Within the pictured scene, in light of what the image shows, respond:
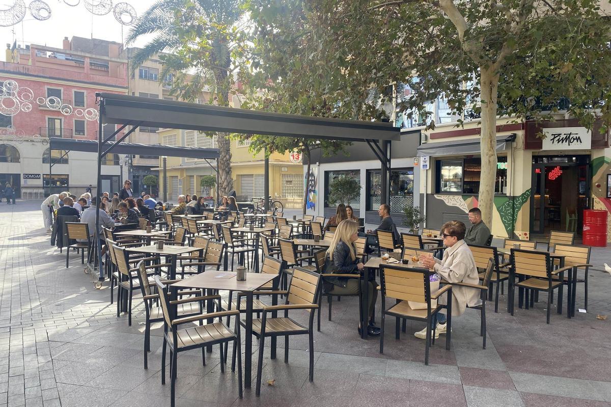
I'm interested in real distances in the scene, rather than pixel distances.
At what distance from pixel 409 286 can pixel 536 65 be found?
5.26 meters

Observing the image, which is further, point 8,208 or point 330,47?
point 8,208

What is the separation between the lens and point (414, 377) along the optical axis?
158 inches

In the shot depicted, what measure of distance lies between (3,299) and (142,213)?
6249 millimetres

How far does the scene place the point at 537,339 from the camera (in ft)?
16.7

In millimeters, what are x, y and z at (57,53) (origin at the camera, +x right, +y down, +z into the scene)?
(-25633, -15459, 45031)

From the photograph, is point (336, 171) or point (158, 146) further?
point (336, 171)

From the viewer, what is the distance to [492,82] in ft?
28.7

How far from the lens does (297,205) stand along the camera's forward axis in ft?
102

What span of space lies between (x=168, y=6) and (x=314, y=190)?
10.9 meters

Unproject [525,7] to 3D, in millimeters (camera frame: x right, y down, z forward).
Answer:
(4141, -3685, 8219)

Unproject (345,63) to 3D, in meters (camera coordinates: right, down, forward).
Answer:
(0.76, -2.63, 8.20)

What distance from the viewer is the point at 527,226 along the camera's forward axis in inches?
548

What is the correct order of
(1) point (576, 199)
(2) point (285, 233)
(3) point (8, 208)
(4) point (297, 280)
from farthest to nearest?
1. (3) point (8, 208)
2. (1) point (576, 199)
3. (2) point (285, 233)
4. (4) point (297, 280)

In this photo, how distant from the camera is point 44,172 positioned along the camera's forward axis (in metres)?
41.8

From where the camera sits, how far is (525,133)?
1361 cm

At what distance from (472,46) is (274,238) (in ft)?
17.9

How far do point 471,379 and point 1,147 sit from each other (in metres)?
47.5

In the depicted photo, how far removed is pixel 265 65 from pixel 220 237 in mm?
4130

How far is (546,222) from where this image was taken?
15570mm

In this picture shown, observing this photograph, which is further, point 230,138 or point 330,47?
point 230,138

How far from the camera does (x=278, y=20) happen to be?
326 inches

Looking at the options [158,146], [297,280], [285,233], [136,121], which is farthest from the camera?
[158,146]
